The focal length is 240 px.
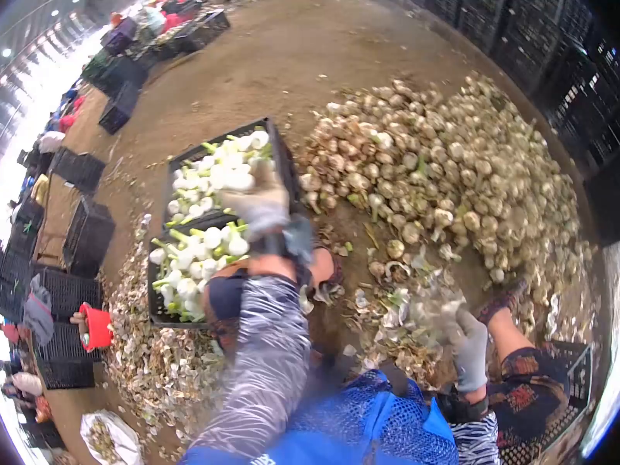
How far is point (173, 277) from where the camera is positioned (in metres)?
0.617

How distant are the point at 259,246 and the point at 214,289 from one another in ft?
0.316

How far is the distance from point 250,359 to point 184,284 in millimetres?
399

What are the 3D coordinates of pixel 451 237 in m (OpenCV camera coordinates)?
(0.471, 0.016, 0.695)

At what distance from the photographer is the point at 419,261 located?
65.6 centimetres

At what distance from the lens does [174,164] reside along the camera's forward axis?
2.584 feet

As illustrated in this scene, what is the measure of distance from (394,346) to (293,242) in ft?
1.564

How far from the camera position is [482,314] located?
0.543m

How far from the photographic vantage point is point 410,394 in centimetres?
32.7

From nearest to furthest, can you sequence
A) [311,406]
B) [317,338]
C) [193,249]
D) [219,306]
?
[311,406] < [219,306] < [193,249] < [317,338]

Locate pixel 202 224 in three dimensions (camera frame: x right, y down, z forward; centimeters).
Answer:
(-30.4, -2.2, 62.6)

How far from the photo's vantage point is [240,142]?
2.169 ft

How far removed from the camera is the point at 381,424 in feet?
0.741

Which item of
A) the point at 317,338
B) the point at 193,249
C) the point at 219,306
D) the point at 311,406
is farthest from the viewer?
the point at 317,338

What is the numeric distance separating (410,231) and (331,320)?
0.365m

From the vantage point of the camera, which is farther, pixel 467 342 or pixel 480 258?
pixel 480 258

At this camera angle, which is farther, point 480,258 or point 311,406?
point 480,258

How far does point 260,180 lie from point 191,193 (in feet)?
1.248

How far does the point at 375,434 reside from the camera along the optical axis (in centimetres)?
20.6

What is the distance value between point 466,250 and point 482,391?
49.8cm

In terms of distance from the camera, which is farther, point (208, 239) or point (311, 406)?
point (208, 239)

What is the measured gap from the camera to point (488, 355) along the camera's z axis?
530mm

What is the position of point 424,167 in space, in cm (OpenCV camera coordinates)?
(37.2, -20.8, 68.8)
